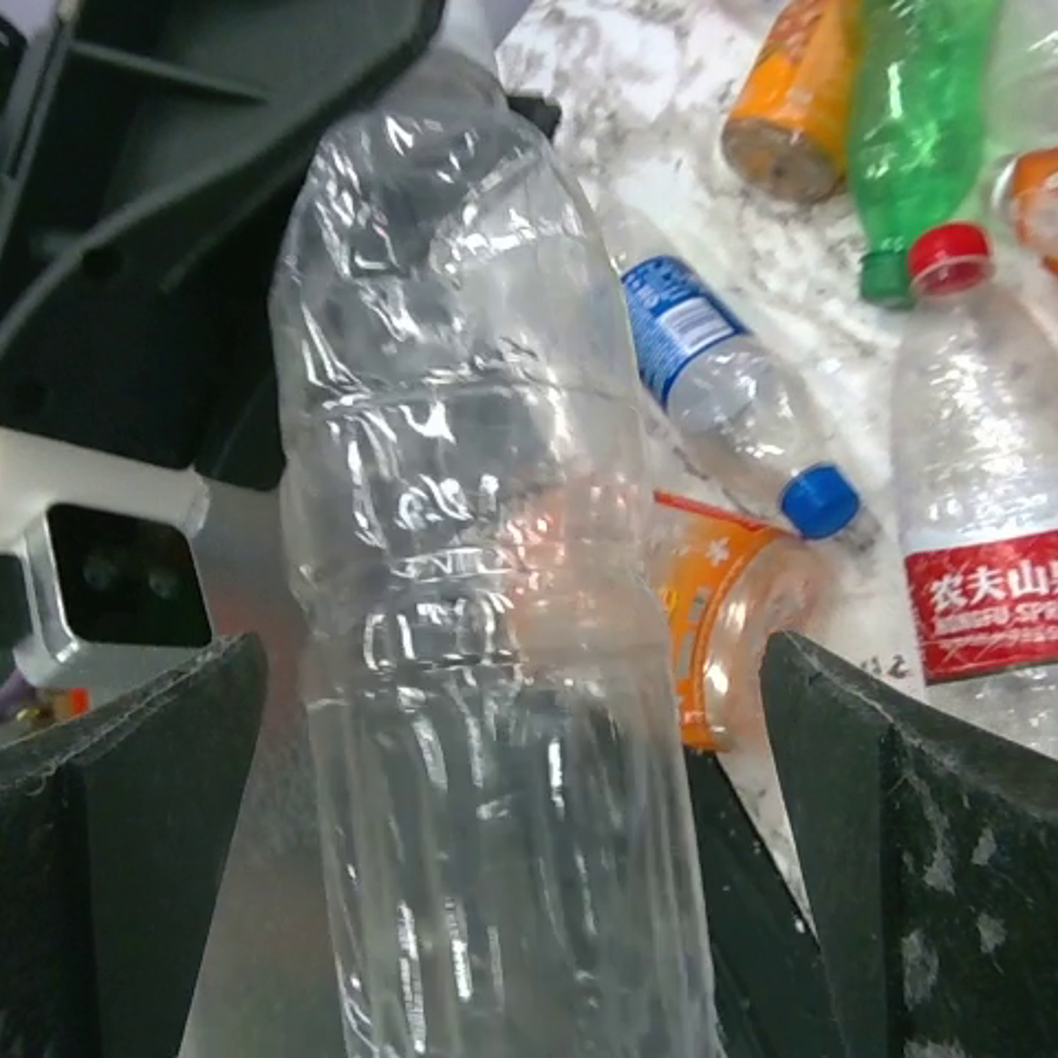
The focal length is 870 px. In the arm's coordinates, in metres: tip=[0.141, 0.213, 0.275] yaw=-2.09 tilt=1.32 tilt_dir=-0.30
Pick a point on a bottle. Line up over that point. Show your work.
Bottle: pixel (1019, 600)
Where the gripper would land: (510, 648)
Error right in the image ≈ 0.041 m
Error up in the image ≈ 0.050 m
Image right, in the arm's axes = (cos(yaw), sin(yaw)) = (cos(-2.09), sin(-2.09)) = (-0.496, -0.868)
Image up, in the arm's axes = (-sin(yaw), cos(yaw)) = (0.868, -0.496)
Move = error right · image right + error up · image up = 0.041 · (-0.496, -0.868) + 0.050 · (0.868, -0.496) = (0.023, -0.060) m
Target = tip + move = (0.141, 0.213) + (0.023, -0.060) = (0.164, 0.153) m
Distance to move = √(0.023² + (-0.060)²) = 0.064 m
Lined up to begin with (within 0.02 m)? 0.064 ≥ 0.02, so no
